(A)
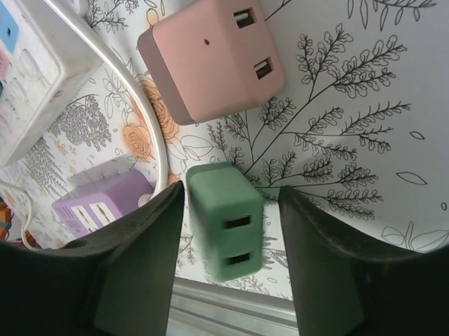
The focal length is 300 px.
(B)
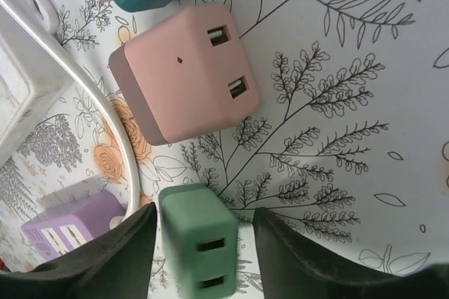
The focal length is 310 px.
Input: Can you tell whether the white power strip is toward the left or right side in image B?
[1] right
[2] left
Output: 2
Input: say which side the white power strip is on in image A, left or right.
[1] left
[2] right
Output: 1
